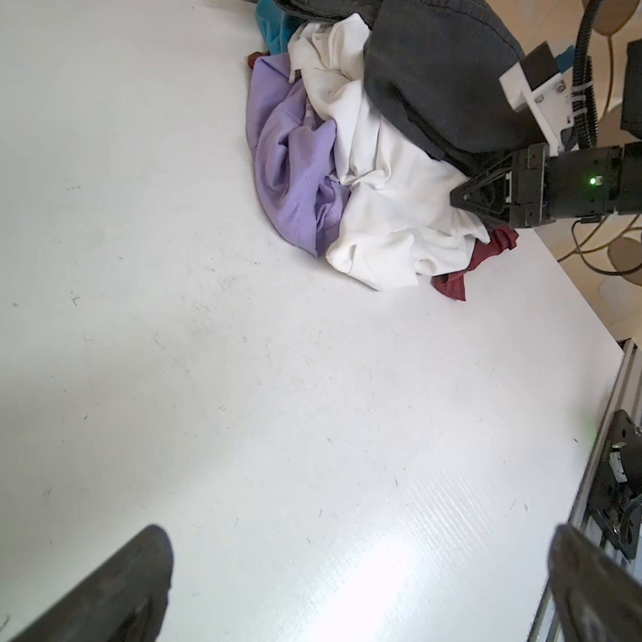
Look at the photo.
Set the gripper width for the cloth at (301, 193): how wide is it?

0.076 meters

